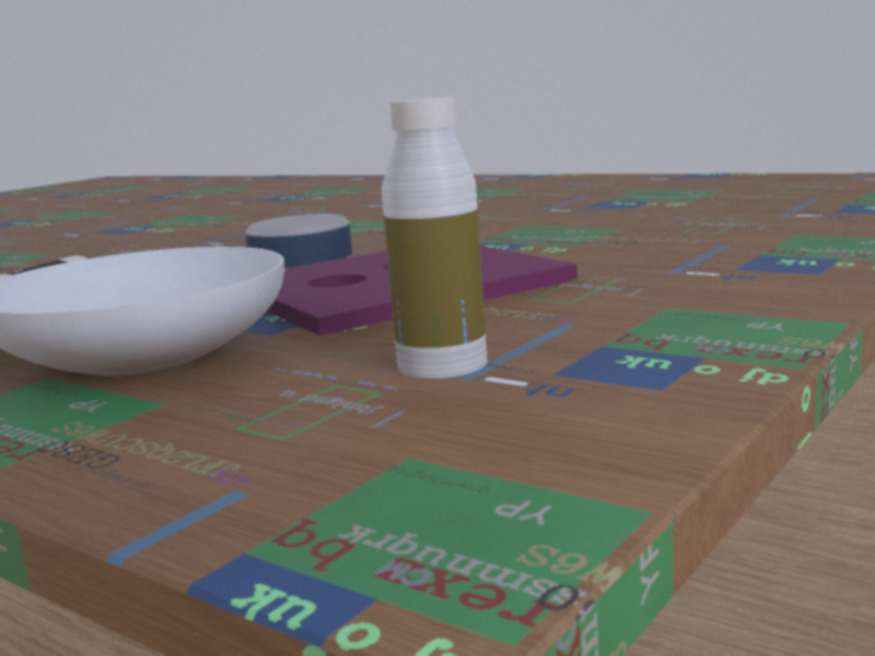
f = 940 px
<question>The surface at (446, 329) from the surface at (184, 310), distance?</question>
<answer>13 centimetres</answer>
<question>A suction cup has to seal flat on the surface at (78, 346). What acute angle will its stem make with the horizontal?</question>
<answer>35°</answer>
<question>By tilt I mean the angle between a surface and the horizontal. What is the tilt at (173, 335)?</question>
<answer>54°</answer>
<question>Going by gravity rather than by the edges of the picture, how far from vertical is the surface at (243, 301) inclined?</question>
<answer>17°</answer>
